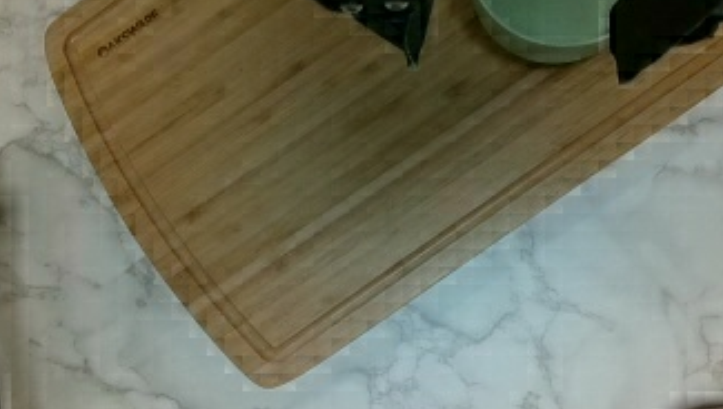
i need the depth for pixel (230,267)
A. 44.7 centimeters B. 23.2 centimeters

A

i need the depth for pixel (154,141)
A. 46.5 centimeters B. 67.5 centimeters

A

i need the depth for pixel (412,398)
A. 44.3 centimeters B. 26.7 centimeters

A

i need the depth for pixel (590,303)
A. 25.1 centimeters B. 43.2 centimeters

B

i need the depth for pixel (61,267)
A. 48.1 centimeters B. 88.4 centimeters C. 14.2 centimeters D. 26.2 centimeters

A

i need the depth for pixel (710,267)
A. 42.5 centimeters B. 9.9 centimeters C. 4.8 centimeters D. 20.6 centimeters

A

